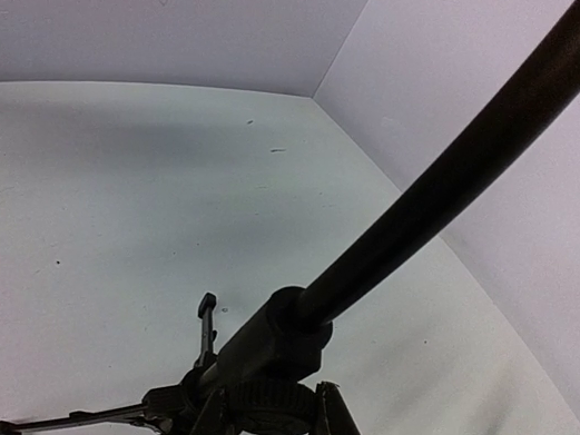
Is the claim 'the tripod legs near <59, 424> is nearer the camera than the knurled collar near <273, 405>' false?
yes
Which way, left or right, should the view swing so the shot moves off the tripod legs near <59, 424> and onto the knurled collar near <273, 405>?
right
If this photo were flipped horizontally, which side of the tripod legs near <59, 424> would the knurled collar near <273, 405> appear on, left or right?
left
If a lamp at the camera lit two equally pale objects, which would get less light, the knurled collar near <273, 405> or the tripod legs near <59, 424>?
the tripod legs
